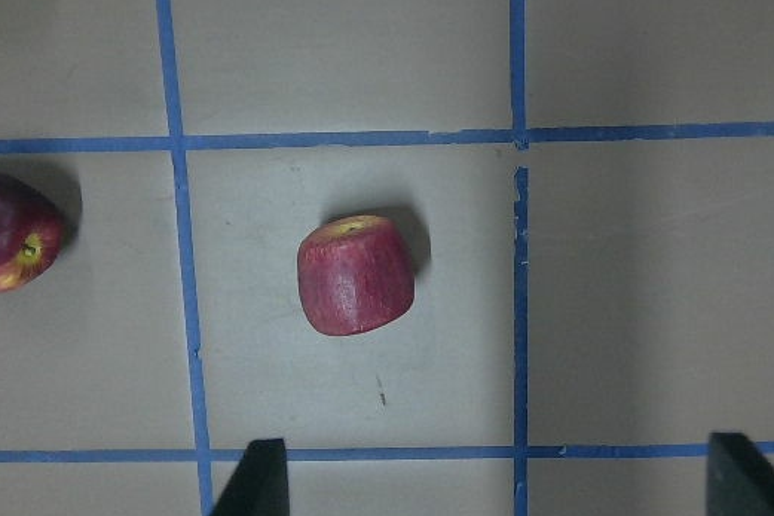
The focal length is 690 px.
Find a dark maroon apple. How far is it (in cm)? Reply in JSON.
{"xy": [354, 260], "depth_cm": 42.0}
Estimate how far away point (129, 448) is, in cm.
52.3
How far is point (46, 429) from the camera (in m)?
0.521
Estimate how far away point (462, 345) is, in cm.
50.4
